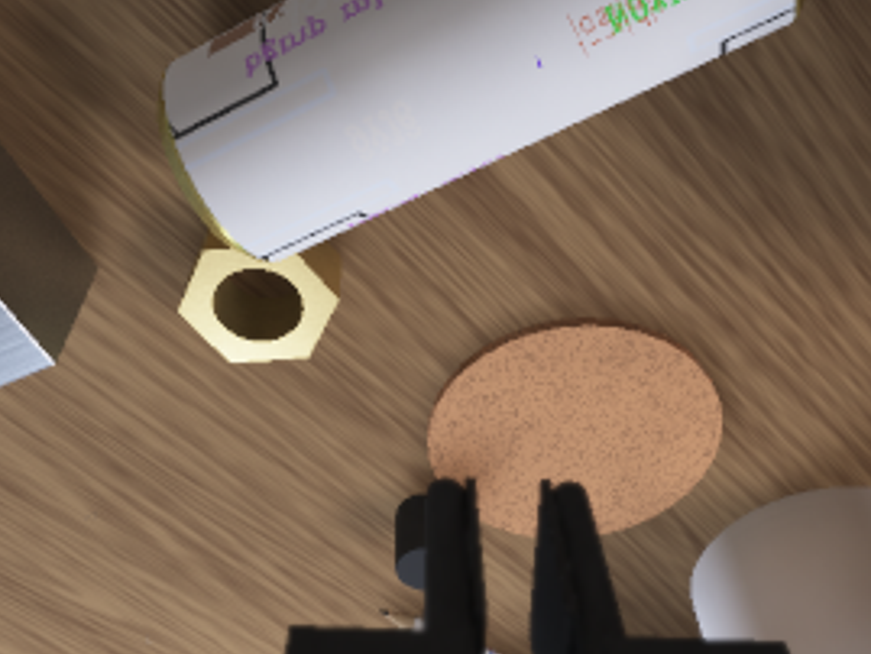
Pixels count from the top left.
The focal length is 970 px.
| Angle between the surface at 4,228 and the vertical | 0 degrees |
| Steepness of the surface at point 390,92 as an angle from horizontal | 16 degrees |
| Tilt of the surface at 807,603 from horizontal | 90 degrees |
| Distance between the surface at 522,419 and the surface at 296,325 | 9cm |
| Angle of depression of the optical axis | 52 degrees |
